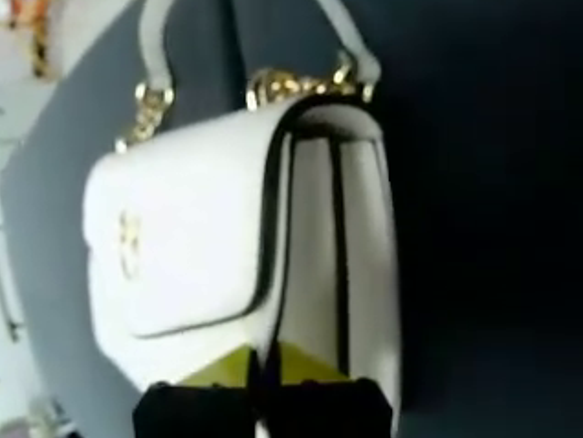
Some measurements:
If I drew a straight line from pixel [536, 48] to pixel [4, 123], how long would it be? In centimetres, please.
305.7 cm.
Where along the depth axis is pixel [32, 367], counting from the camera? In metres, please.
2.419 m.
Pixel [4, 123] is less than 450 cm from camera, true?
Yep.
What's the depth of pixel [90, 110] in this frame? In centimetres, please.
33.7 cm.
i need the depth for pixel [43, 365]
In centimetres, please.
90.9 cm.
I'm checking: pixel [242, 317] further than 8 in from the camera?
Nope.
